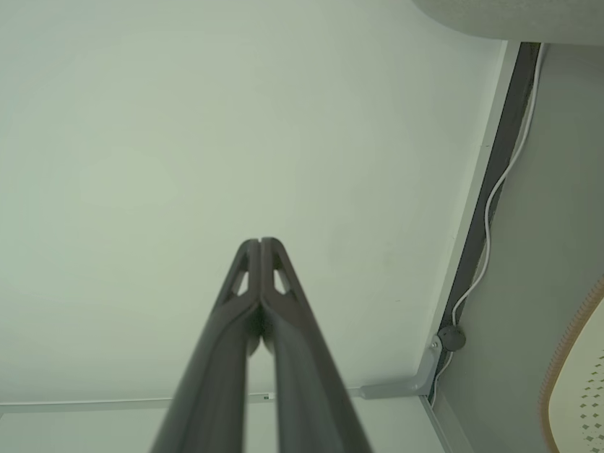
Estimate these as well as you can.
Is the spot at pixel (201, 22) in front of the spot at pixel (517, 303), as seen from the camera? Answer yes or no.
Yes

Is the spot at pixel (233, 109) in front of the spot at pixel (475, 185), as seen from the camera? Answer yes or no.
Yes

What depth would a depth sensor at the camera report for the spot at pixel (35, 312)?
0.658 meters

